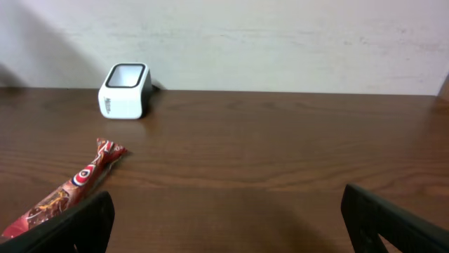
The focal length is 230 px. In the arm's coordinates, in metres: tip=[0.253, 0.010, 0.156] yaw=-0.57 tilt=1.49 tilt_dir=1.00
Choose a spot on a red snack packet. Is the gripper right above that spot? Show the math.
Red snack packet: pixel (64, 197)
Going straight down, the gripper lands: below the image
Gap right in the image ≈ -0.183 m
Gap up in the image ≈ 0.120 m
Image right, in the arm's axes = (cos(yaw), sin(yaw)) = (cos(-0.57), sin(-0.57)) = (0.842, -0.540)
Image up, in the arm's axes = (-sin(yaw), cos(yaw)) = (0.540, 0.842)
Move = gap right × image right + gap up × image up = -0.183 × (0.842, -0.540) + 0.120 × (0.540, 0.842) = (-0.089, 0.200) m
Target = tip + move = (0.253, 0.010) + (-0.089, 0.200) = (0.164, 0.210) m
Length of the move = √((-0.089)² + 0.200²) = 0.219 m
Lined up (within 0.02 m)? 0.219 ≥ 0.02, so no
